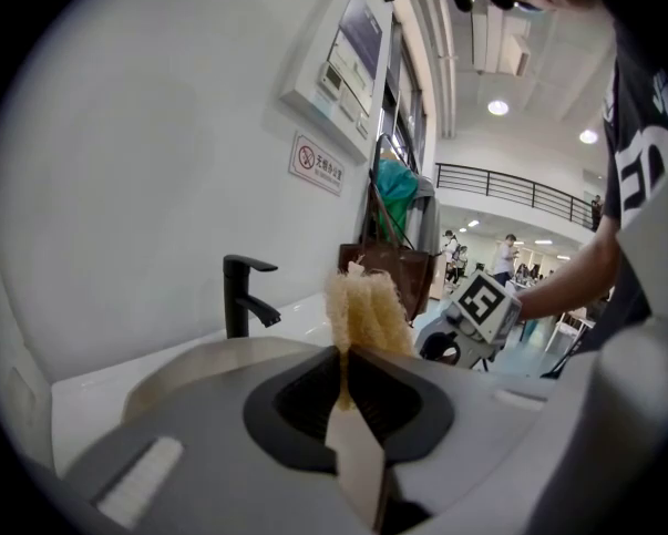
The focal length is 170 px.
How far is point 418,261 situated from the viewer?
0.560 m

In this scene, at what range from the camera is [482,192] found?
3.344 meters

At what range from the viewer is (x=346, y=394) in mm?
102

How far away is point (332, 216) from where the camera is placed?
586mm

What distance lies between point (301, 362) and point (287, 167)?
1.416 ft

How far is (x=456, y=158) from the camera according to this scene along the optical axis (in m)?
3.528

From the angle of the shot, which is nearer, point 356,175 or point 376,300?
point 376,300

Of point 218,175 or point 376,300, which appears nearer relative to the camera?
point 376,300

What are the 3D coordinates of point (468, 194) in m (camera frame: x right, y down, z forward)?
(3.555, -1.954, 3.532)

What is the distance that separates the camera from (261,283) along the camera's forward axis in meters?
0.400

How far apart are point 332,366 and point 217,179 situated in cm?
34.7

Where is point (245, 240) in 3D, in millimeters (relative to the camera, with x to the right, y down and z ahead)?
(-193, -58, 338)

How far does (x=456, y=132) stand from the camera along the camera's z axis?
132.55 inches

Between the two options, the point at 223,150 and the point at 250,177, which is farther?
the point at 250,177

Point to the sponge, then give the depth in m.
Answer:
[366,307], 0.114 m

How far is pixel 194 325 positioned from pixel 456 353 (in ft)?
1.536

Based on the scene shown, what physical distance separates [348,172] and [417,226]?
42.4cm

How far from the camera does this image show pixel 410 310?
574mm
